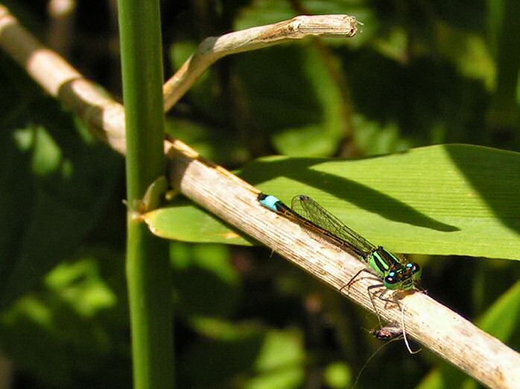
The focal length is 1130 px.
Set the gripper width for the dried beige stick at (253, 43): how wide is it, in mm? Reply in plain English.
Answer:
About 3 mm, judging by the image.
